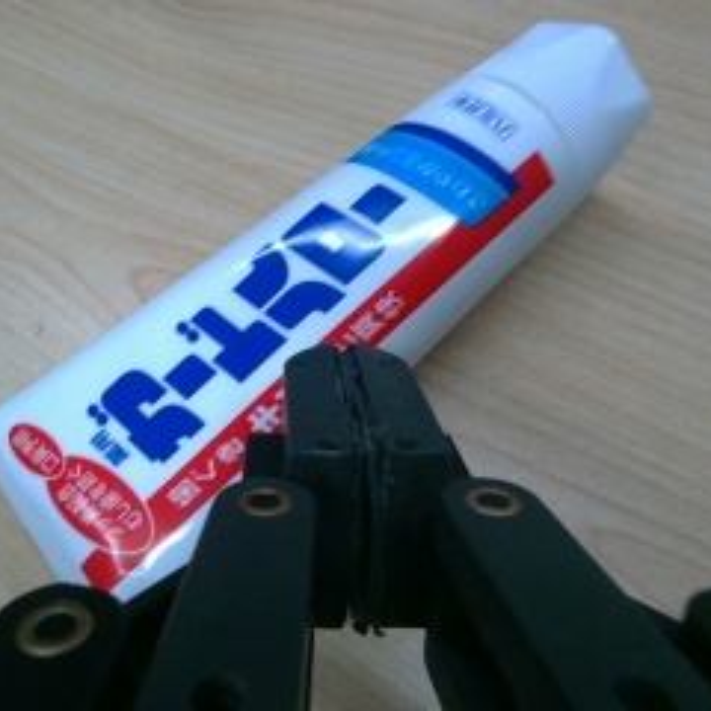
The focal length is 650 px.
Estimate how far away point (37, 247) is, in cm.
16.8
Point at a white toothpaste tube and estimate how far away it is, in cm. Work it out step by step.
Pixel: (362, 268)
Endpoints: (28, 527), (645, 92)
Size in pixels = sqrt((645 - 28)^2 + (527 - 92)^2) = 755 px
True size ≈ 14.7 cm
Distance = focal length * true size / size in pixels = 650 * 14.7 / 755 = 12.7 cm
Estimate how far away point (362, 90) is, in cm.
18.5
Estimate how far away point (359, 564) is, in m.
0.076
